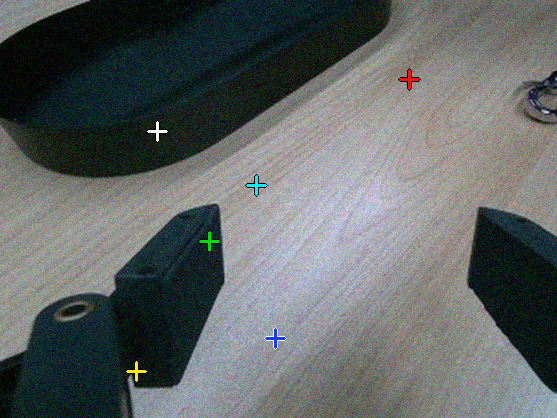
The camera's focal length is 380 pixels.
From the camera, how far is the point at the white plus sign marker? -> 18.5cm.
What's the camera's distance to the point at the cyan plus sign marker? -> 18.6cm.
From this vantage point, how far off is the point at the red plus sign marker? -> 23.1cm.
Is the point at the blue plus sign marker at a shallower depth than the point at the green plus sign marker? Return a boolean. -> False
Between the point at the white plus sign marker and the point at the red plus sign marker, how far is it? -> 15.4cm.
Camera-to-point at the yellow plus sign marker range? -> 7.4cm.
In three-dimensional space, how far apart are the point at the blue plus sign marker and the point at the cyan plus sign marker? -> 7.7cm.
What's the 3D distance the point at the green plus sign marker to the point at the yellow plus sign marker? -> 3.3cm.
